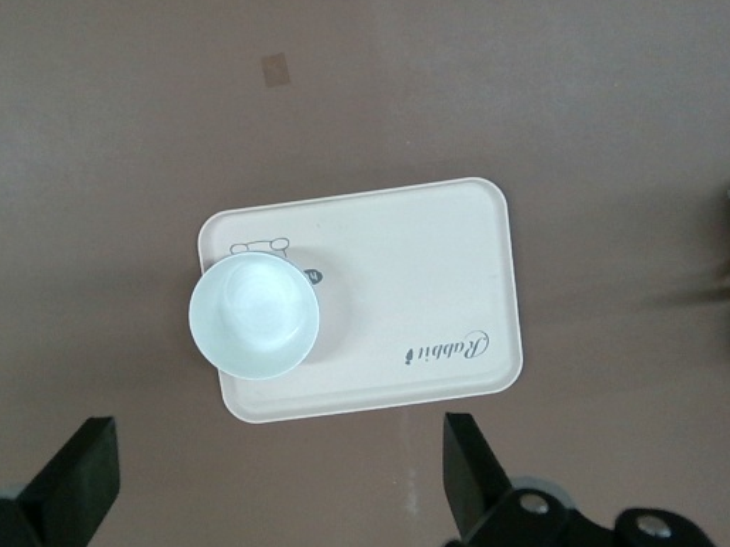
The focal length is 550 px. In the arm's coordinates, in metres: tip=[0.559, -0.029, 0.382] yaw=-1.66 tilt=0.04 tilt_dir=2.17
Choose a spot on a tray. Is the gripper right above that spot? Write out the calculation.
Tray: pixel (408, 268)
Spot straight below the gripper: (320, 236)
Error right in the picture: about 0.088 m
Error up in the picture: about -0.034 m
Picture right, in the arm's axes = (cos(yaw), sin(yaw)) = (cos(-1.66), sin(-1.66)) = (-0.089, -0.996)
Picture up, in the arm's axes = (-sin(yaw), cos(yaw)) = (0.996, -0.089)
Move = error right * picture right + error up * picture up = 0.088 * (-0.089, -0.996) + (-0.034) * (0.996, -0.089) = (-0.042, -0.085) m
New position = tip + move = (0.559, -0.029) + (-0.042, -0.085) = (0.517, -0.114) m
Length of the move = sqrt((-0.042)^2 + (-0.085)^2) = 0.095 m
Lined up (within 0.02 m)? 0.095 >= 0.02, so no
